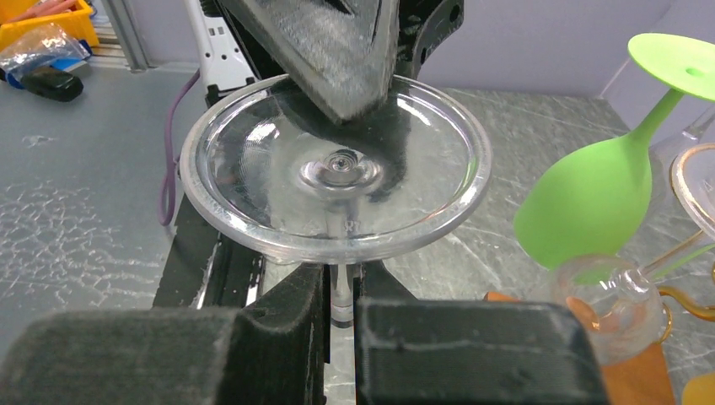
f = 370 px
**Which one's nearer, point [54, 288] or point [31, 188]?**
Point [54, 288].

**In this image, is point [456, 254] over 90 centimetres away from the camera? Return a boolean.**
False

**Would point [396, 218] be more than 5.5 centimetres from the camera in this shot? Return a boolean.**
True

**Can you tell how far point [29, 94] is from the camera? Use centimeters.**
63.4 centimetres.

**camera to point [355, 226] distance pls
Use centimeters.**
7.6 centimetres.

